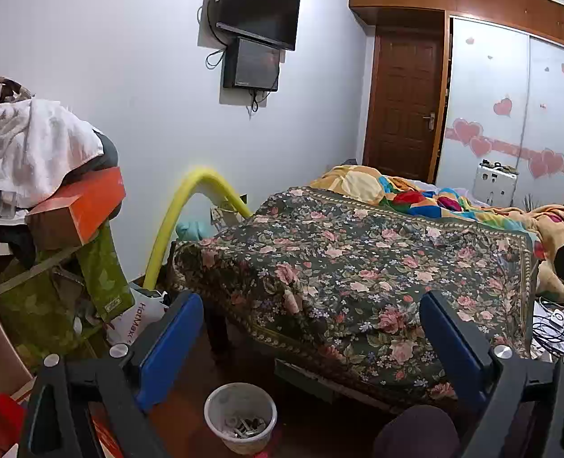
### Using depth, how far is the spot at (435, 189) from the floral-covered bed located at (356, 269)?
3.5 feet.

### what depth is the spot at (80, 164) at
1.8 feet.

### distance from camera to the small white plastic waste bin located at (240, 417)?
2.3 feet.

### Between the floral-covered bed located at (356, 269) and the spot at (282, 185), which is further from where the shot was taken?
The spot at (282, 185).

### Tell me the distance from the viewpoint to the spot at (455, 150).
6.6 feet.

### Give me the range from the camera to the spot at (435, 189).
4.6 feet.

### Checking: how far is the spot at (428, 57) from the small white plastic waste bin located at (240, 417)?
11.1 feet.

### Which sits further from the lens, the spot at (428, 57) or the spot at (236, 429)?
The spot at (428, 57).

